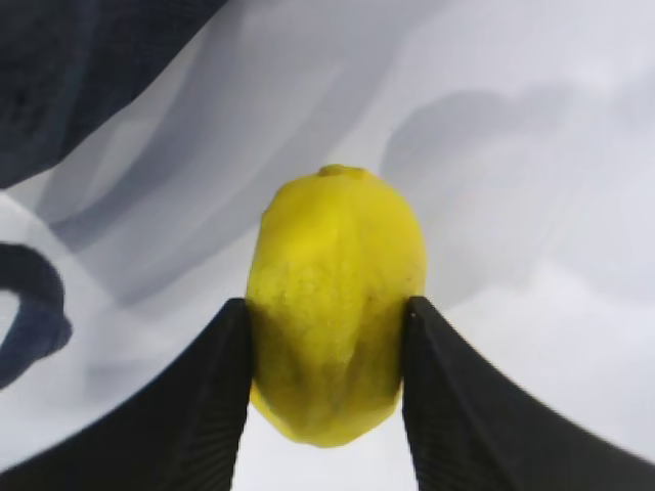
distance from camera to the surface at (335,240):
105 millimeters
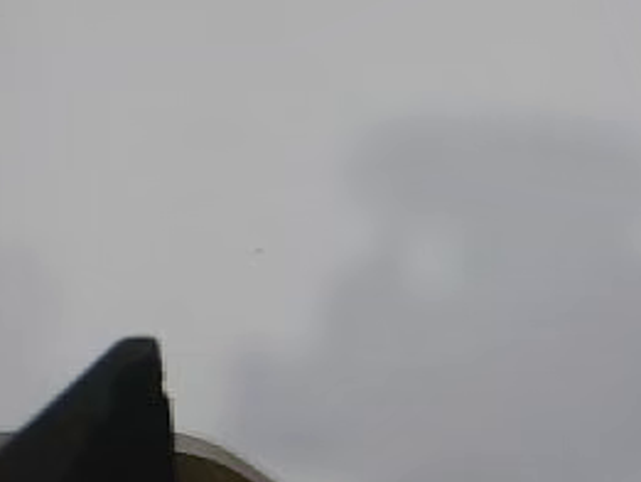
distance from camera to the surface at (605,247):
379 millimeters
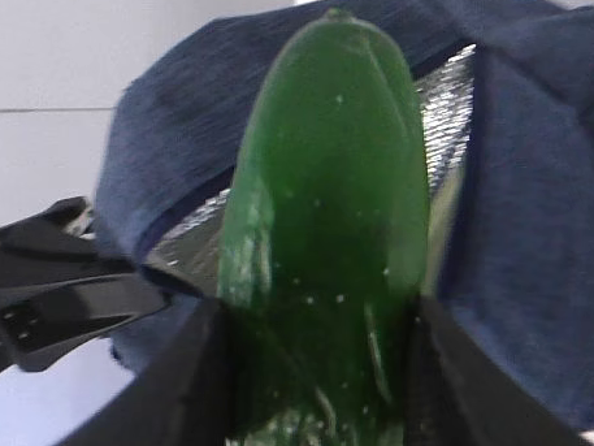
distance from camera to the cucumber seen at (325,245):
101 millimeters
